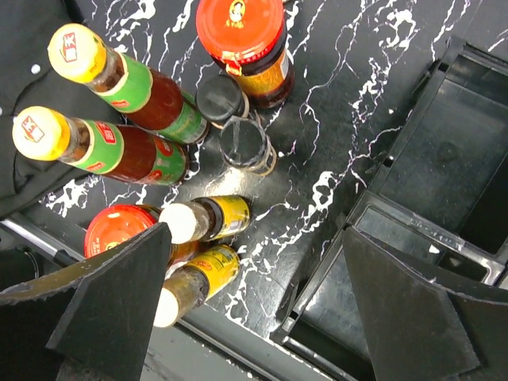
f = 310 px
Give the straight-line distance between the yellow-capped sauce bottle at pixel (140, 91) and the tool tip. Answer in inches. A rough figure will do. Approximately 6 in.
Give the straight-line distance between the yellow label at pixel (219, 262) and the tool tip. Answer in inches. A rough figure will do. Approximately 6 in.
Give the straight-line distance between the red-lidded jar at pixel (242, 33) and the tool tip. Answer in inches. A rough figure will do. Approximately 6 in.
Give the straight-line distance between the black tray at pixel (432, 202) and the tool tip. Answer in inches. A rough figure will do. Approximately 10 in.
